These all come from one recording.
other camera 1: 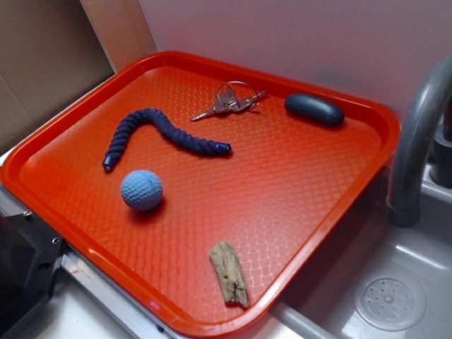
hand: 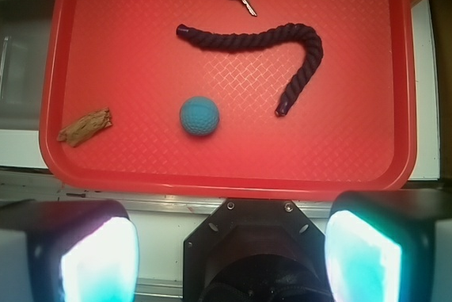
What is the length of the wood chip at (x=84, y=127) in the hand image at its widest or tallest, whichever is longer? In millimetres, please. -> about 68 millimeters
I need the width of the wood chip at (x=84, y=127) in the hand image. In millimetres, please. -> about 25 millimeters
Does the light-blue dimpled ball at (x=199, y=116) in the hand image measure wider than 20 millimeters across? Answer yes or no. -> yes
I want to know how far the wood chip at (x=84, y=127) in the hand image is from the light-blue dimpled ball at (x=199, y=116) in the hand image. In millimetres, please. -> about 134 millimeters
